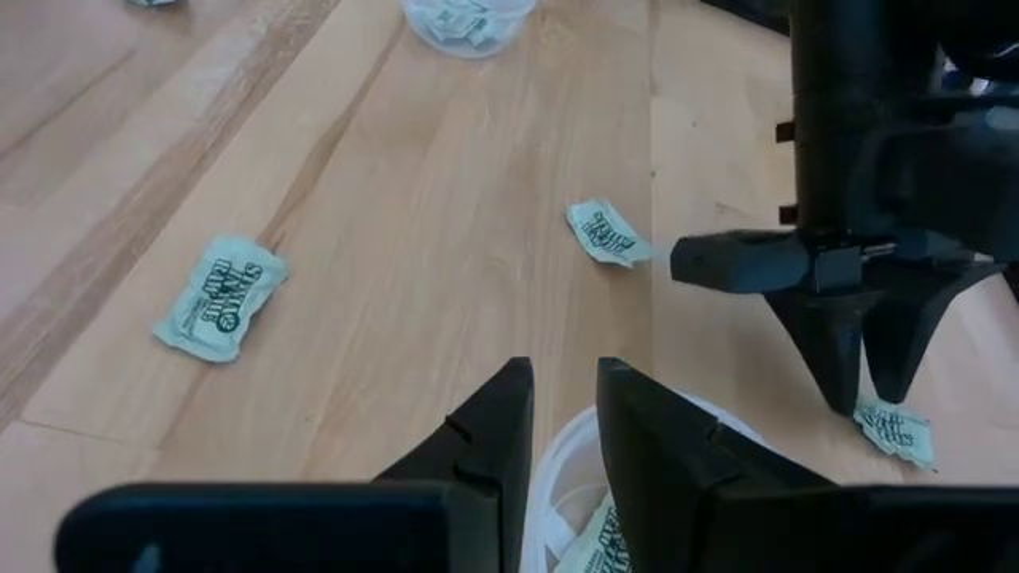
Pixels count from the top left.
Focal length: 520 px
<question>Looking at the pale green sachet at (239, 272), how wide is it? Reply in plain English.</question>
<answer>The pale green sachet at (239, 272) measures 2.9 centimetres across.</answer>
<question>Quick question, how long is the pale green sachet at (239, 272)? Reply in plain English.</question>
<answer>Measured along its longest side, the pale green sachet at (239, 272) is about 5.2 centimetres.</answer>
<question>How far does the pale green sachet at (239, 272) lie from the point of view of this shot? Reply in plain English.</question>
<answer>The pale green sachet at (239, 272) lies at roughly 21.4 centimetres from the camera.</answer>
